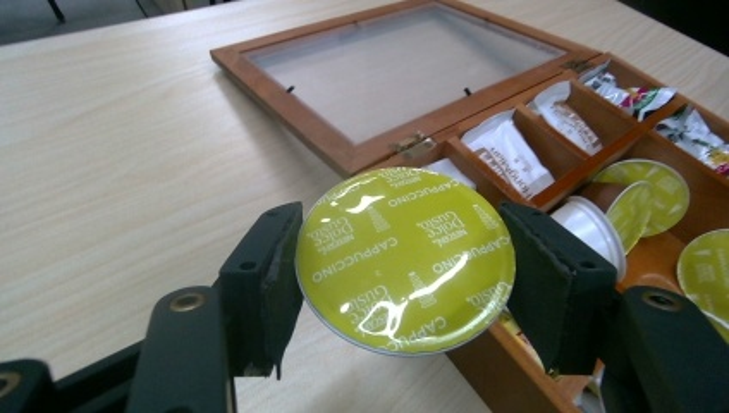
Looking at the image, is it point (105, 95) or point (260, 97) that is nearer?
point (260, 97)

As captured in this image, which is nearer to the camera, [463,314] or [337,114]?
[463,314]

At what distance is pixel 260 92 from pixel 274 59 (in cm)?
7.3

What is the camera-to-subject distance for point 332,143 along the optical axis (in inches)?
8.36

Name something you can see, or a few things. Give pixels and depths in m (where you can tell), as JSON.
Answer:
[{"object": "box", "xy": [482, 360], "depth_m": 0.165}, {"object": "coffee capsule", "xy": [404, 258]}]

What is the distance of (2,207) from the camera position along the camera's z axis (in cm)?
21.1

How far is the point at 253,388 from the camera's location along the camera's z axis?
174mm

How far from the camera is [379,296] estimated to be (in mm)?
83

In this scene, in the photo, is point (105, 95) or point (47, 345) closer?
point (47, 345)

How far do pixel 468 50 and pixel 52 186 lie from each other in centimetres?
35.3

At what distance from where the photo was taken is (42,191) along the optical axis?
0.723 feet

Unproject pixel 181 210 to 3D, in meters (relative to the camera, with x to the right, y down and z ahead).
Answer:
(-0.111, 0.002, 0.224)

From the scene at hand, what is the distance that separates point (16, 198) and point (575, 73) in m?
0.376

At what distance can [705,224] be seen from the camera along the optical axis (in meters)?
0.239

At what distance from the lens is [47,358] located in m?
0.171

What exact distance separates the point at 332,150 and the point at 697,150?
0.824 ft

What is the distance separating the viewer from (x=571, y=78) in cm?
27.1

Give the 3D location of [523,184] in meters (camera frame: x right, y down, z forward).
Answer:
(0.096, -0.013, 0.225)
